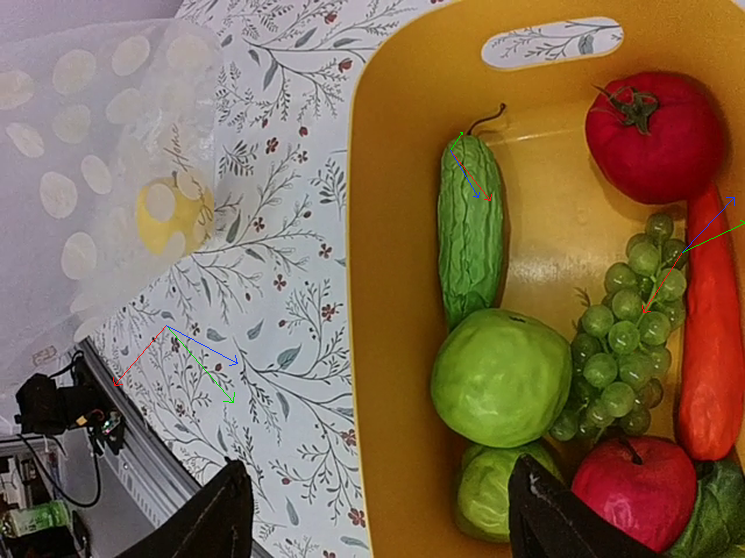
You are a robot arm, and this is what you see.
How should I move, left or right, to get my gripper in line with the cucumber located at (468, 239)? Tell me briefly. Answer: My answer: right.
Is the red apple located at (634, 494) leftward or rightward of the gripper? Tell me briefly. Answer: Hmm, right.
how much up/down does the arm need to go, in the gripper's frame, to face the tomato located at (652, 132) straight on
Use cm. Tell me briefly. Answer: Go 8.6 centimeters up.
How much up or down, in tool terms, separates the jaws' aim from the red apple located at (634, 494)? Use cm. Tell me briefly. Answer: Shift 6.8 centimeters down to line up.
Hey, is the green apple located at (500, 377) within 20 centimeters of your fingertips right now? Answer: yes
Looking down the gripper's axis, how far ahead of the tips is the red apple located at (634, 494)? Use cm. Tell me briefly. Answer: Around 2.1 centimeters forward.
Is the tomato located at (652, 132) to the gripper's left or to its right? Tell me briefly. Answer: Easy: right.
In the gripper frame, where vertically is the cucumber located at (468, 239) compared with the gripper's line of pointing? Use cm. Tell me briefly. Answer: Looks like 1.1 centimeters up.
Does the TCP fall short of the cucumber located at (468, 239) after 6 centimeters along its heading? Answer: yes
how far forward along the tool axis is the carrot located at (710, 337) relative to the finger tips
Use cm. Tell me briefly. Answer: About 6.7 centimeters.
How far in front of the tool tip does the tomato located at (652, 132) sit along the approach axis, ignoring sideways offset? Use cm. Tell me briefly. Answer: 10.8 centimeters ahead.
